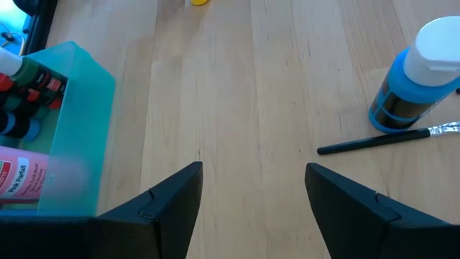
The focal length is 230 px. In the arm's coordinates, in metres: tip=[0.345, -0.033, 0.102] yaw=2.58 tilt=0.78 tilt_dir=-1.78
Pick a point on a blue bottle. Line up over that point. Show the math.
Blue bottle: at (412, 79)
Spot straight below the gripper: (283, 196)
Error right in the picture ~ 0.084 m
Error up in the picture ~ 0.050 m
Picture right, in the arm's axes = (cos(yaw), sin(yaw)) = (cos(2.58), sin(2.58)) = (-0.846, 0.533)
Picture up, in the arm's axes = (-sin(yaw), cos(yaw)) = (-0.533, -0.846)
Move = error right * picture right + error up * picture up = 0.084 * (-0.846, 0.533) + 0.050 * (-0.533, -0.846) = (-0.098, 0.002) m
Target = tip + move = (0.345, -0.033) + (-0.098, 0.002) = (0.247, -0.031) m
Length of the move = sqrt((-0.098)**2 + 0.002**2) = 0.098 m
Lined up before moving (within 0.02 m)? 0.098 >= 0.02, so no
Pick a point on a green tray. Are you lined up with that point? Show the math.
Green tray: at (72, 123)
Spot straight below the gripper: (283, 196)
Error right in the picture ~ -0.216 m
Error up in the picture ~ 0.078 m
Picture right, in the arm's axes = (cos(yaw), sin(yaw)) = (cos(2.58), sin(2.58)) = (-0.846, 0.533)
Picture up, in the arm's axes = (-sin(yaw), cos(yaw)) = (-0.533, -0.846)
Move = error right * picture right + error up * picture up = -0.216 * (-0.846, 0.533) + 0.078 * (-0.533, -0.846) = (0.141, -0.181) m
Target = tip + move = (0.345, -0.033) + (0.141, -0.181) = (0.486, -0.214) m
Length of the move = sqrt(0.141**2 + (-0.181)**2) = 0.229 m
Lined up (within 0.02 m)? 0.229 >= 0.02, so no
